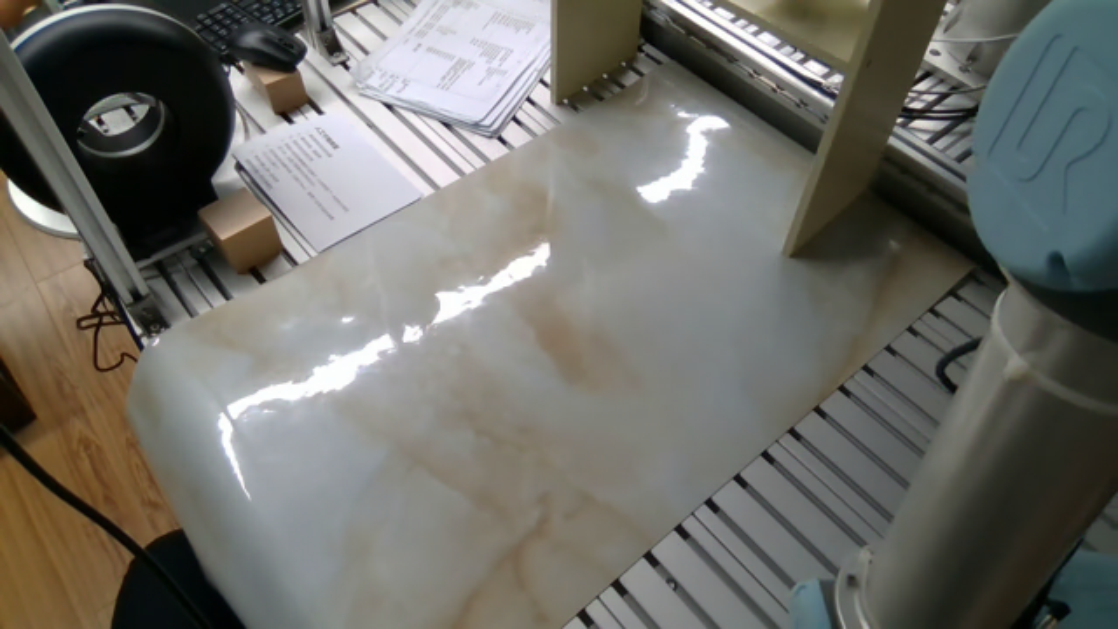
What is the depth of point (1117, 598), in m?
0.543
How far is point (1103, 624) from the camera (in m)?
0.530
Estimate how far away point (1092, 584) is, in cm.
54.7
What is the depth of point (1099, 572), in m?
0.554
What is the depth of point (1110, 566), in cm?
55.8
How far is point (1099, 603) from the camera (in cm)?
53.9
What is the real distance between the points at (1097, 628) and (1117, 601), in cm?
2.9
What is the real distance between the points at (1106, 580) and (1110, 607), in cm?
1.9
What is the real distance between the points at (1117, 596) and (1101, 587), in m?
0.010
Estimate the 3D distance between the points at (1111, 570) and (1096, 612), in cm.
3.9
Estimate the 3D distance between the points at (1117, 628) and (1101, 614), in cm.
1.1
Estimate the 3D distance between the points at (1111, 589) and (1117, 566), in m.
0.020
